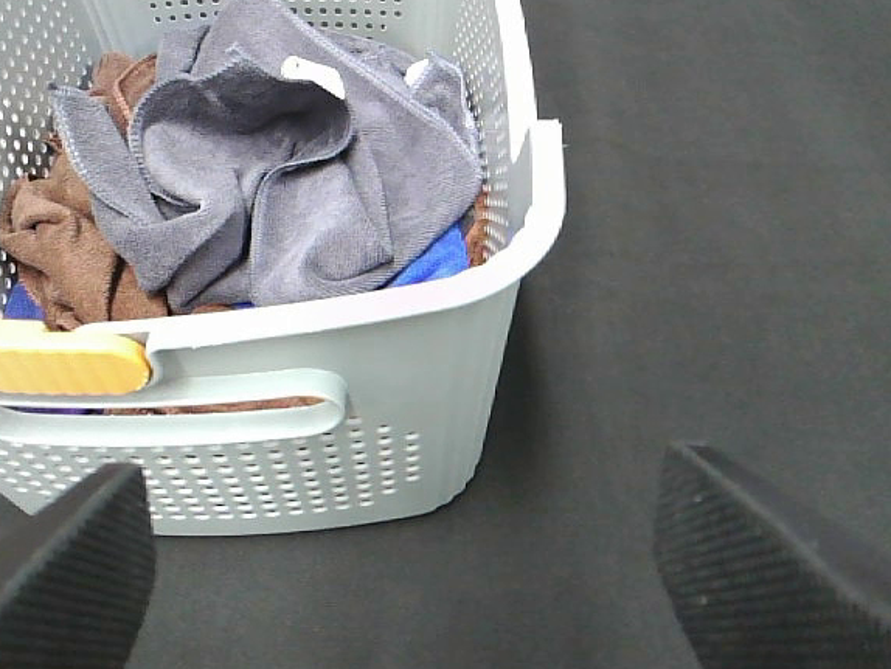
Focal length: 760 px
- How far ahead of your fingertips is the grey perforated basket @ x=401, y=362, counting only the way the gripper faces?
(A) 113 mm (B) 239 mm (C) 25 mm (D) 54 mm
- (A) 113 mm
- my fingertips and the small white tag @ x=297, y=69: how far apart?
(A) 421 mm (B) 206 mm (C) 294 mm (D) 144 mm
- (C) 294 mm
- Verify: TCP axis passes within 40 mm of the grey perforated basket @ x=401, y=362.
(A) Yes (B) No
- (A) Yes
